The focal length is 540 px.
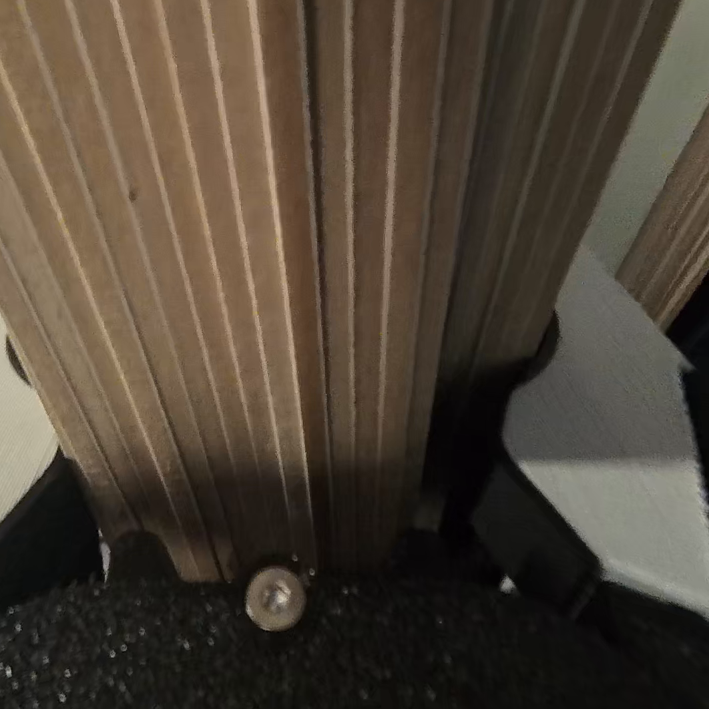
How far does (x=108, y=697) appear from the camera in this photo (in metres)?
0.049

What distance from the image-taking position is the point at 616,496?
7.5 centimetres

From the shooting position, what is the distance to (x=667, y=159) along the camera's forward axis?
18.7 cm

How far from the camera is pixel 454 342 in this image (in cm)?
7.2

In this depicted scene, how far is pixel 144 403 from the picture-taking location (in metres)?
0.065

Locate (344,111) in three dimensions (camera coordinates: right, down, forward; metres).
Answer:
(-0.001, -0.021, 0.043)

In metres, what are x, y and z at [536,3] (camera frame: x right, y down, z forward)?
(0.015, -0.030, 0.043)

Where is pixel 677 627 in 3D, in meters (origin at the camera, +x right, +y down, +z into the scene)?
(0.031, 0.025, 0.065)

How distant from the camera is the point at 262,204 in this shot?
48mm

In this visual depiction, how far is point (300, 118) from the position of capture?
0.042 meters

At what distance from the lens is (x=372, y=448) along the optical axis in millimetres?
75

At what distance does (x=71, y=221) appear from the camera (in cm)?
4.7
